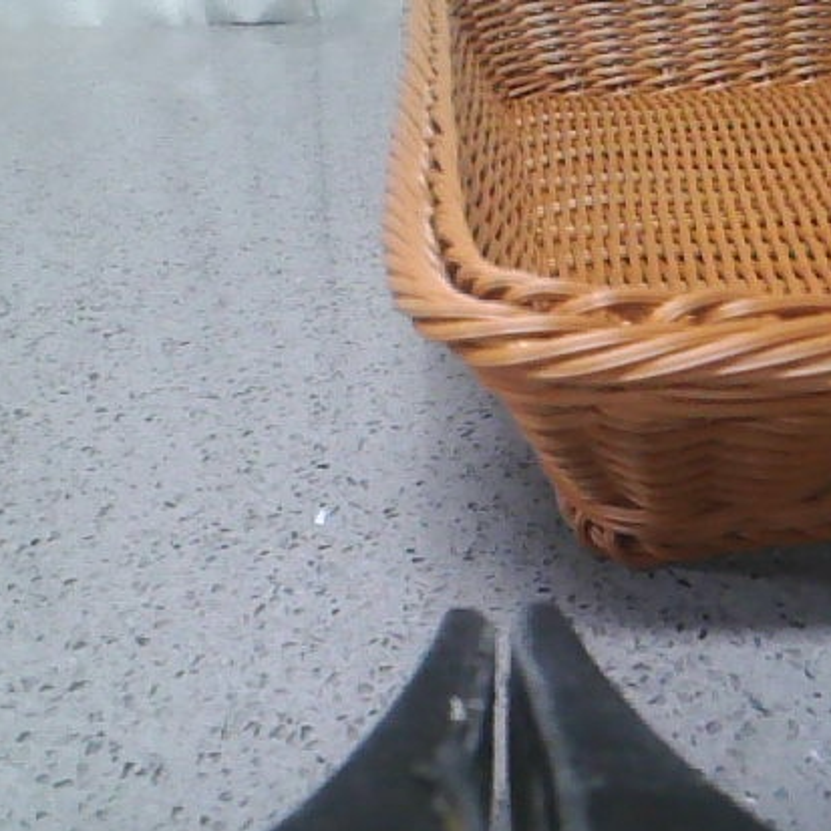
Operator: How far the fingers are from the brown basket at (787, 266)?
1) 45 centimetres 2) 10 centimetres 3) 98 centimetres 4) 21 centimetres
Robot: 4
